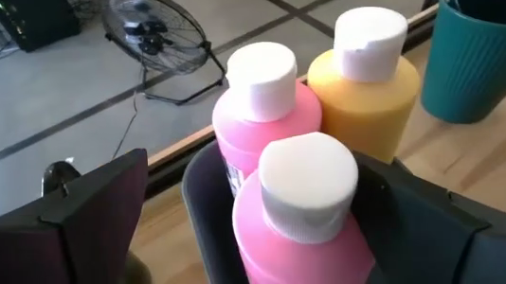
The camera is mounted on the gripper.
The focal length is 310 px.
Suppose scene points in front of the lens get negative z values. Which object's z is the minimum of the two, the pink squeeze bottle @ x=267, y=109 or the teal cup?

the teal cup

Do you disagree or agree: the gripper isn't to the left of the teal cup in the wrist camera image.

disagree

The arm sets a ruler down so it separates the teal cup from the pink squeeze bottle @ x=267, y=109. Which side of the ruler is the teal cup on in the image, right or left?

right

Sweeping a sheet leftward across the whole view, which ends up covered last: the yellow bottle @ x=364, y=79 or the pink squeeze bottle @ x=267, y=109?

the pink squeeze bottle

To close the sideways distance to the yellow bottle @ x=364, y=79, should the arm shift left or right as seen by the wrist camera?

right

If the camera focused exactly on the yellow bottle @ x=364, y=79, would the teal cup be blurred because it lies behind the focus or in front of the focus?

behind the focus

